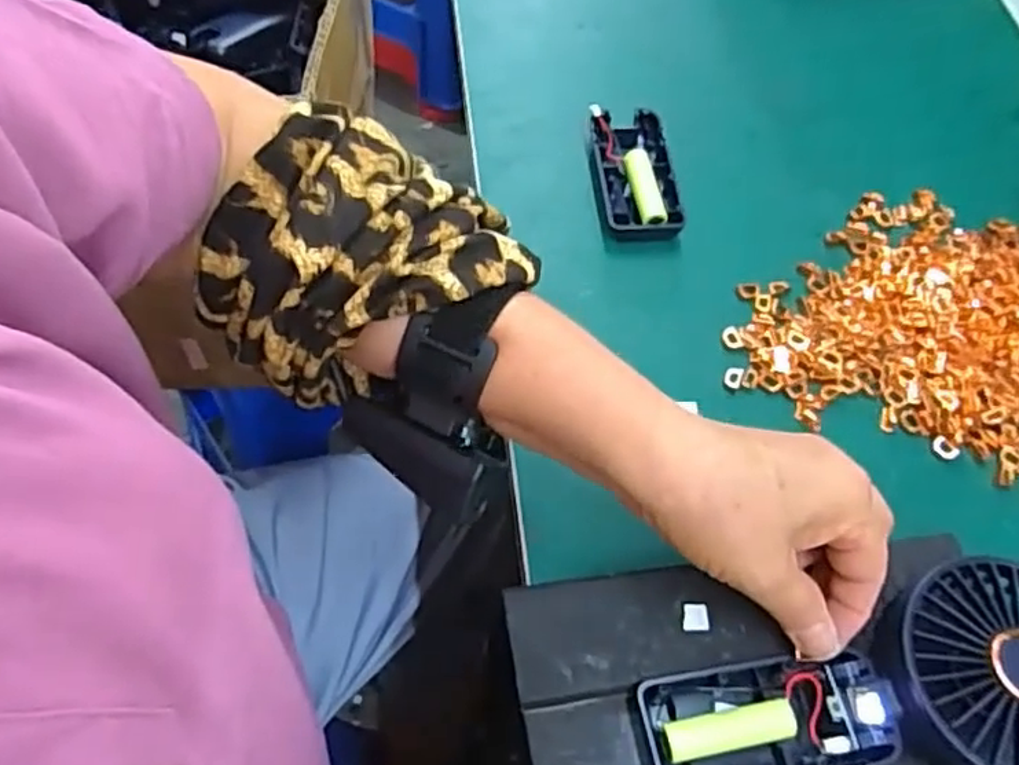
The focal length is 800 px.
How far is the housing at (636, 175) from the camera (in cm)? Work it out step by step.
Edge pixels: (600, 108), (628, 243)
True size ~ 8.2 cm
Size in pixels = sqrt((628 - 600)**2 + (243 - 108)**2) = 138 px
Depth = focal length * true size / size in pixels = 800 * 8.2 / 138 = 47.5 cm
